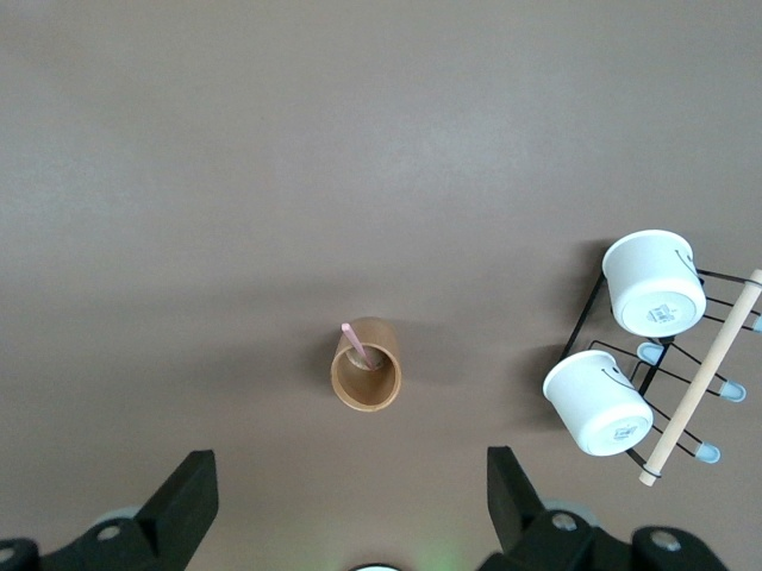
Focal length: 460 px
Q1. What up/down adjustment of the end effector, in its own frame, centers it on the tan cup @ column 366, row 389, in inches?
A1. down: 4.3 inches

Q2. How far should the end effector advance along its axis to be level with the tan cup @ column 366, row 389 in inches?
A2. 15.2 inches

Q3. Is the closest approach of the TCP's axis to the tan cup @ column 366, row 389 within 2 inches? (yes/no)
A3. no

